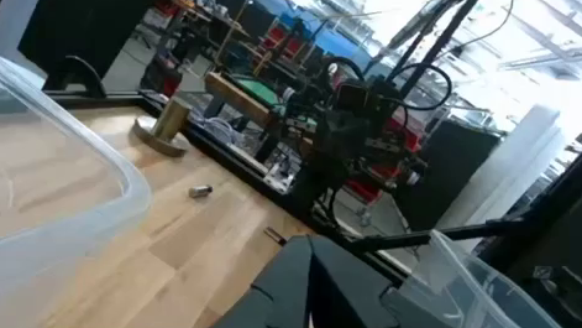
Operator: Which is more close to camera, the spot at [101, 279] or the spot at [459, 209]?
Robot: The spot at [101, 279]
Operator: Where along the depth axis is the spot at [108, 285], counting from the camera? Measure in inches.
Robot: ~12.9 in
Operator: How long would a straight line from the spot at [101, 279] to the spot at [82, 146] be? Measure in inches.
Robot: ~7.1 in
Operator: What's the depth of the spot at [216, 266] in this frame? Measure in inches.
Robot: ~17.9 in
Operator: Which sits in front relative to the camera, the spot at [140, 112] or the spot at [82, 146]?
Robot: The spot at [82, 146]
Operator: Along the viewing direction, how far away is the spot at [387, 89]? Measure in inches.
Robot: ~25.9 in
